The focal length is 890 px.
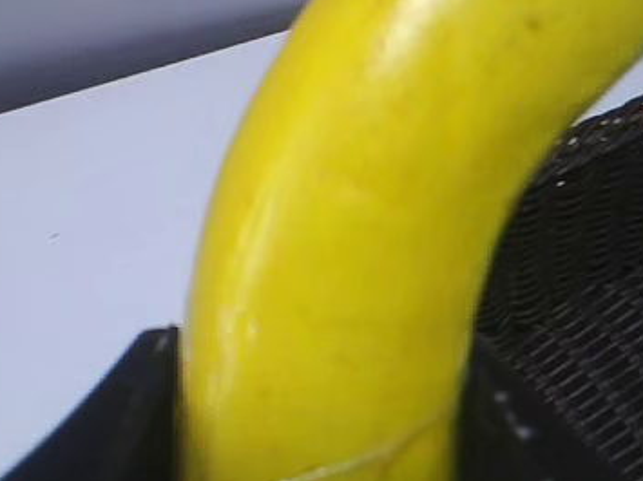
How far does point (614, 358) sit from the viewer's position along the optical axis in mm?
400

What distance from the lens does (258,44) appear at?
19.32 inches

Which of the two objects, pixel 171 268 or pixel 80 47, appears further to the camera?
pixel 80 47

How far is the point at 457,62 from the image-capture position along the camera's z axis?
86 mm

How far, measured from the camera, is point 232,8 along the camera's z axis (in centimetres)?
49.7

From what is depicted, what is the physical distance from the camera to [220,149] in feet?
1.488

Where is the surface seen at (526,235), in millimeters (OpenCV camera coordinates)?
(83, -2, 365)

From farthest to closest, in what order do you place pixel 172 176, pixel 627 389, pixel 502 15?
1. pixel 172 176
2. pixel 627 389
3. pixel 502 15

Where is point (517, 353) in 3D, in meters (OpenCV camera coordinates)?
(0.085, 0.049, 0.399)

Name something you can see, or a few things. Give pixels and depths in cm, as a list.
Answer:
- banana [401, 208]: 8.8 cm

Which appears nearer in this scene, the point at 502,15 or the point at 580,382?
the point at 502,15

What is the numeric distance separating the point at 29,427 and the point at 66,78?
0.663 ft

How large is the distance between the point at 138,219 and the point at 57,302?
0.055 m

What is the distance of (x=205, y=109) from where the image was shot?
46.6cm

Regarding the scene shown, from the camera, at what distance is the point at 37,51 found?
0.468 meters

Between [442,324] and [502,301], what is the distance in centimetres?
30.1

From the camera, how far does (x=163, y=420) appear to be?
3.97 inches

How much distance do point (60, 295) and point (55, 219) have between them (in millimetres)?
42
